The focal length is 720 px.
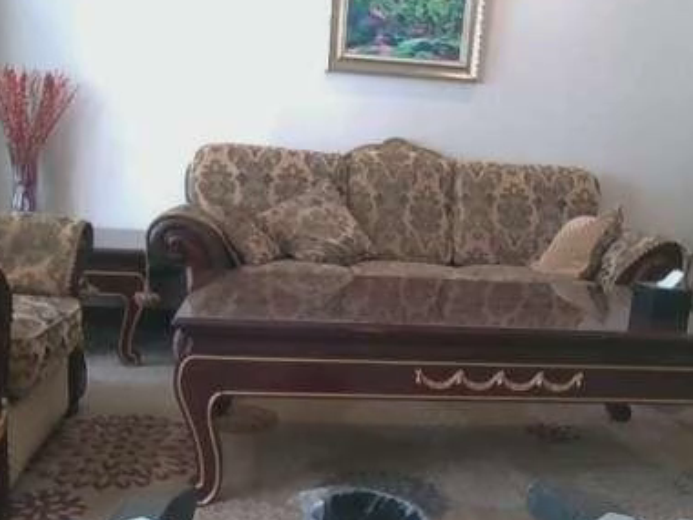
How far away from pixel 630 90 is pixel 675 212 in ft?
2.384

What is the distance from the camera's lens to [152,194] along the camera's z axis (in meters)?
3.747

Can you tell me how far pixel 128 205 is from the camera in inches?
147.19

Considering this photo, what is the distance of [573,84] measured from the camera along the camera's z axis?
12.939 ft

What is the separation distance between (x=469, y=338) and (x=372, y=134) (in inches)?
86.36

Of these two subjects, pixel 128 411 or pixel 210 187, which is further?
pixel 210 187

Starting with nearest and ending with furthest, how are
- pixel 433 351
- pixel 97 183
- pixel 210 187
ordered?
pixel 433 351 → pixel 210 187 → pixel 97 183

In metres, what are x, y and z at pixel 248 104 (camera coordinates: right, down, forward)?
(-0.495, -0.779, 3.745)

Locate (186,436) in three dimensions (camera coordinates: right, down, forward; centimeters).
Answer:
(-51.7, 57.4, 228.1)

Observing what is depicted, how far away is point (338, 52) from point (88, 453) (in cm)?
242.7

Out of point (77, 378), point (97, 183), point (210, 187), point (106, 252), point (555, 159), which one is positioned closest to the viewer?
point (77, 378)

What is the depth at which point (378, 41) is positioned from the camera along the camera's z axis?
12.402 feet

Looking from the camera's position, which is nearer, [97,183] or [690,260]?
[690,260]

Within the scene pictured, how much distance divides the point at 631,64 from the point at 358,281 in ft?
7.798

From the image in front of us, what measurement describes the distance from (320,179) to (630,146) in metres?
1.758

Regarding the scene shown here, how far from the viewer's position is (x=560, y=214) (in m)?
3.654

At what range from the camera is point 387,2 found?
375.8 centimetres

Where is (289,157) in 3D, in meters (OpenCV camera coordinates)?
(-0.275, -0.483, 3.524)

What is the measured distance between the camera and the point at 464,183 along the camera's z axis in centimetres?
365.0

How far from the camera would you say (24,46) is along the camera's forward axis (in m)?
3.573

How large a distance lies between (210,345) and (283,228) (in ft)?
5.184

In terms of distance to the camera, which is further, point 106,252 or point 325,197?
point 325,197

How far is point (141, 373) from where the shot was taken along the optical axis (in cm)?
294.2
